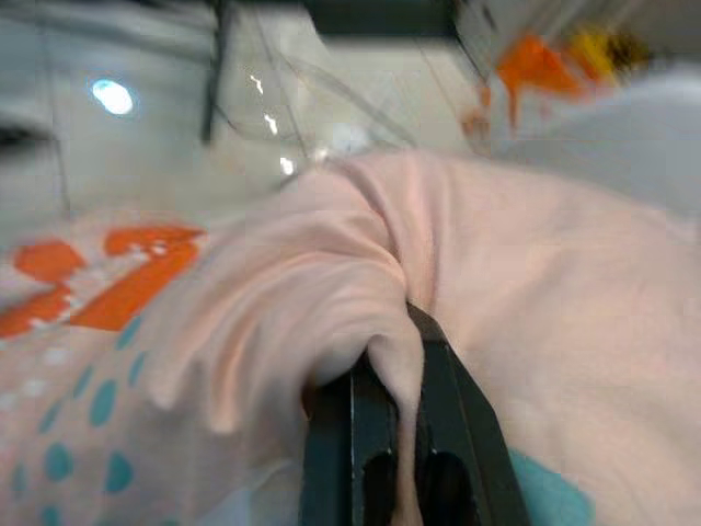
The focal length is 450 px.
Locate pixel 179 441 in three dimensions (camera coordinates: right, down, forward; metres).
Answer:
(-0.037, 0.038, 0.094)

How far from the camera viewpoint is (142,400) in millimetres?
101

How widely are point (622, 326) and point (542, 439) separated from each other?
38 millimetres

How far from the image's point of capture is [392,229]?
12.0cm

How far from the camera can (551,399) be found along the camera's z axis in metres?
0.084

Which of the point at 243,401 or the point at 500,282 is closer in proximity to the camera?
the point at 243,401

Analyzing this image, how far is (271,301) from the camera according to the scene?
0.093m

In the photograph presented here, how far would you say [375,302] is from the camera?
0.256ft

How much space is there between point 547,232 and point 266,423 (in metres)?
0.098

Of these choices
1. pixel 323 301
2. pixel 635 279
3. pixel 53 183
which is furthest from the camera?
pixel 53 183

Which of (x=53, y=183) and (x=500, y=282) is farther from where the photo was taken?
(x=53, y=183)

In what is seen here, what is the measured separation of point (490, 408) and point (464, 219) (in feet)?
0.235

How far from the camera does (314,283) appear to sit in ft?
0.300

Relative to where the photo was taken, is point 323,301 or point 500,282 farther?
point 500,282

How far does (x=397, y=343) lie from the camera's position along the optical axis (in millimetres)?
72

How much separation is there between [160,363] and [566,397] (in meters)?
0.086

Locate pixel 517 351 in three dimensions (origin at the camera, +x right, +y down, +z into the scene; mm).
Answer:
(35, 20, 95)

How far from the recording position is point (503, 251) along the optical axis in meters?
0.124

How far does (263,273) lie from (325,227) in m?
0.020

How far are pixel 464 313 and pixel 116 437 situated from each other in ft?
0.301

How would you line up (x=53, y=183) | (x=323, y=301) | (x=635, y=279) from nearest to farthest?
(x=323, y=301) < (x=635, y=279) < (x=53, y=183)

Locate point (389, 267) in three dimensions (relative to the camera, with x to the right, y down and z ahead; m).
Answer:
(0.008, 0.002, 0.102)

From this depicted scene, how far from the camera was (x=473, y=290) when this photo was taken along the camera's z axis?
0.114 metres
